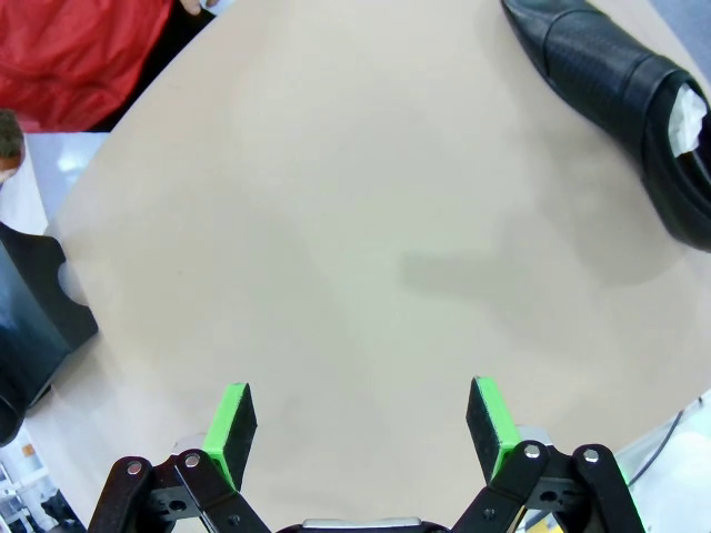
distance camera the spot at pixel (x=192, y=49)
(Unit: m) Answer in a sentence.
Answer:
In camera coordinates, the spot at pixel (x=192, y=49) has a depth of 0.376 m.
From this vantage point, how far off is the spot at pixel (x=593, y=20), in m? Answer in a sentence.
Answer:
Along the camera's viewing axis, the spot at pixel (x=593, y=20) is 0.223 m out.
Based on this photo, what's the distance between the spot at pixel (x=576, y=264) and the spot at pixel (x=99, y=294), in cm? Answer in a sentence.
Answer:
The distance separating the spot at pixel (x=576, y=264) and the spot at pixel (x=99, y=294) is roughly 54.7 cm.
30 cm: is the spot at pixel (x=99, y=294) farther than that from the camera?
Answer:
yes
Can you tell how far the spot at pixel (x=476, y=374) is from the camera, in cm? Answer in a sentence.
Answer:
From the lens, the spot at pixel (x=476, y=374) is about 33.1 cm away.
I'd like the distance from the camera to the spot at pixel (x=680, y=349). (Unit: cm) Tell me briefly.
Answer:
The depth of the spot at pixel (x=680, y=349) is 27.0 cm.
